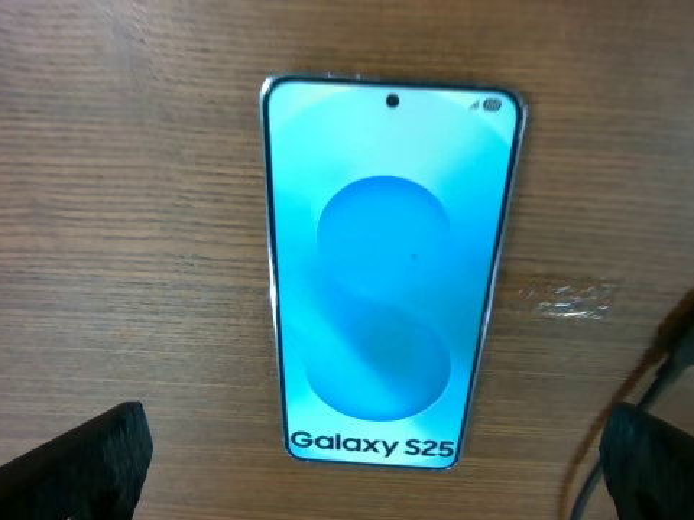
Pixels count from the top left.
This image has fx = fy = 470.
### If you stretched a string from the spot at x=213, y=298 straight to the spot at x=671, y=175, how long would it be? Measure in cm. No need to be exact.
15

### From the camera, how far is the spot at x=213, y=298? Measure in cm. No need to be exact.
17

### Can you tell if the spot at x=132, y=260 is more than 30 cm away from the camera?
no

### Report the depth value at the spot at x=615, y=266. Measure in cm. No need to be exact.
15

